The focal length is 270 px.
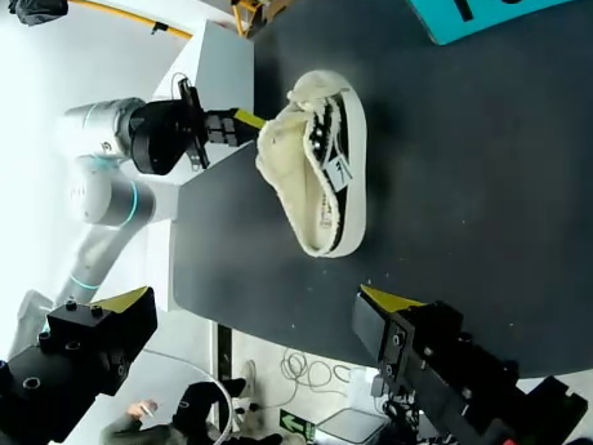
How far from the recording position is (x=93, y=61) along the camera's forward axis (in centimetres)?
119.6

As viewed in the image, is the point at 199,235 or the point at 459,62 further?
the point at 199,235

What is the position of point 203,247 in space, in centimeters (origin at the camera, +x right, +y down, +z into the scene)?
(-22.2, 6.1, 62.5)

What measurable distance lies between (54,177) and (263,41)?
1421 millimetres

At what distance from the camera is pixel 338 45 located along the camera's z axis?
376 millimetres

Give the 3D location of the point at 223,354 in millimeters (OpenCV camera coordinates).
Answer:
(-486, 954, 1742)

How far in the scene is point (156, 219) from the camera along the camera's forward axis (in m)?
1.53

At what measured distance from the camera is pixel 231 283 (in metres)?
0.52

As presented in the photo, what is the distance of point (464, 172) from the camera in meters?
0.24

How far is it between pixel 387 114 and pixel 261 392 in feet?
5.70

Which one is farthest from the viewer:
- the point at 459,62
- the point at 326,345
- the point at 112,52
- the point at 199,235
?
the point at 112,52

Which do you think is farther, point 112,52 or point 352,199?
point 112,52

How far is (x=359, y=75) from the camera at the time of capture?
1.139 ft

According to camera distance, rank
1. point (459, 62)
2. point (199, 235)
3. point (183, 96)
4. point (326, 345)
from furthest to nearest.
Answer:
1. point (199, 235)
2. point (326, 345)
3. point (183, 96)
4. point (459, 62)

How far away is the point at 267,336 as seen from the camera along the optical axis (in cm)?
42.8

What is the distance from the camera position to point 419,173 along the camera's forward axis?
281 mm

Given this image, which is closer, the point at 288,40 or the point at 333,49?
the point at 333,49

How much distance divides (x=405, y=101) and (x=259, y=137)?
0.19 m

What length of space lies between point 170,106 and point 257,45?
394mm

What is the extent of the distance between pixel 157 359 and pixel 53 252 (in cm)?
93.6

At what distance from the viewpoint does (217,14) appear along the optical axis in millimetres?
1729

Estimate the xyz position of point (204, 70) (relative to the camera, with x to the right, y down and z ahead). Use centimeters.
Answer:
(-17.4, -29.7, 45.1)

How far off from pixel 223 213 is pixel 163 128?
0.31 metres
